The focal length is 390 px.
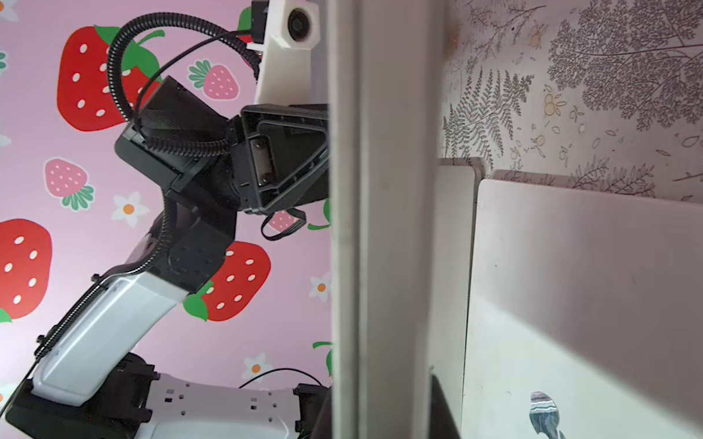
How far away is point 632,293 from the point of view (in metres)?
0.22

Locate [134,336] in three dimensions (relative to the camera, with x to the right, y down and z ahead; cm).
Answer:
(-20.4, 10.1, 40.2)

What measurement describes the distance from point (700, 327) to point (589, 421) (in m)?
0.11

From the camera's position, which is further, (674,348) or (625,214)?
(625,214)

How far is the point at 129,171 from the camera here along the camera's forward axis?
787mm

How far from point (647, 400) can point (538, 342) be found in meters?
0.08

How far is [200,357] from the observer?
88.4 cm

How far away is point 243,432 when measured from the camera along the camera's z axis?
0.53m

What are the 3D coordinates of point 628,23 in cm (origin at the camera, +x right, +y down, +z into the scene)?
(17.3, -11.4, 22.1)

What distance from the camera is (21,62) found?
71.3 cm

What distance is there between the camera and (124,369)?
0.47 meters

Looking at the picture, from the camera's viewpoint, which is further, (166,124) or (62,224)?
(62,224)

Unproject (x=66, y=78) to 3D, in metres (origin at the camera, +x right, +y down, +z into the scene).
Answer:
(-0.513, -0.244, 0.733)

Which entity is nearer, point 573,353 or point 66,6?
point 573,353

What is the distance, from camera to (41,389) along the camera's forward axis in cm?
41.8

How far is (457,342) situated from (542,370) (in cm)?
12.4

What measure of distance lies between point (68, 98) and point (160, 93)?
59.5cm

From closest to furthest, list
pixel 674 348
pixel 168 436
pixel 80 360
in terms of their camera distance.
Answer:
pixel 674 348 → pixel 80 360 → pixel 168 436

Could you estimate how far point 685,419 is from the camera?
198 mm

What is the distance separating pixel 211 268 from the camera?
1.182ft

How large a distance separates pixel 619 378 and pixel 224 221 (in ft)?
1.00

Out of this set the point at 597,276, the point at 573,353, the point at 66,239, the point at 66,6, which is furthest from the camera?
the point at 66,239

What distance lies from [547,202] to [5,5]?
90.8cm
